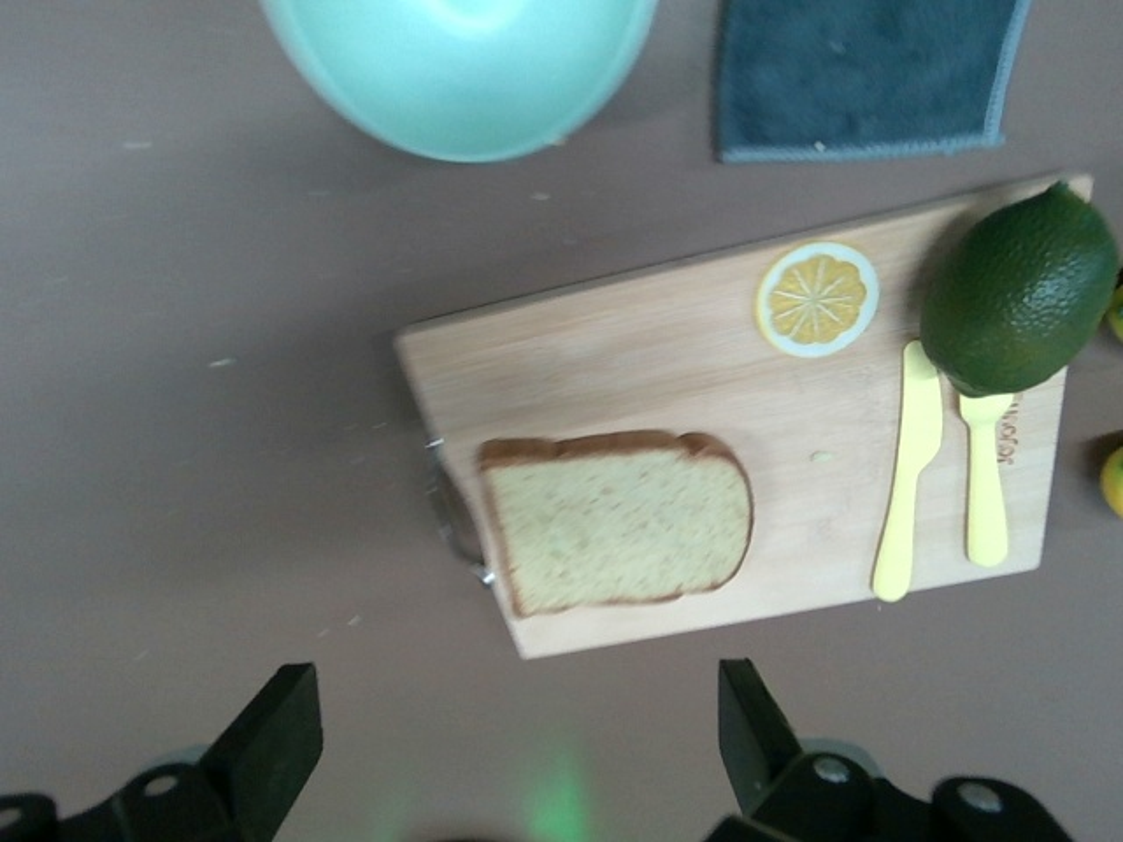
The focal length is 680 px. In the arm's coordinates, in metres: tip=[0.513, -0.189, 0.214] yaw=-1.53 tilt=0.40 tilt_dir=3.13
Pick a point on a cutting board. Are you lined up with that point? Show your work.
Cutting board: at (653, 349)
Where the gripper would land: (545, 343)
Error right in the picture ~ 0.055 m
Error up in the picture ~ -0.003 m
Picture right, in the arm's axes = (cos(yaw), sin(yaw)) = (cos(-1.53), sin(-1.53)) = (0.041, -0.999)
Picture up, in the arm's axes = (-sin(yaw), cos(yaw)) = (0.999, 0.041)
Move = error right * picture right + error up * picture up = 0.055 * (0.041, -0.999) + (-0.003) * (0.999, 0.041) = (-0.001, -0.055) m
Goal = tip + move = (0.513, -0.189) + (-0.001, -0.055) = (0.512, -0.244) m
Distance to move = sqrt((-0.001)**2 + (-0.055)**2) = 0.055 m
Lined up (within 0.02 m)? 0.055 >= 0.02, so no
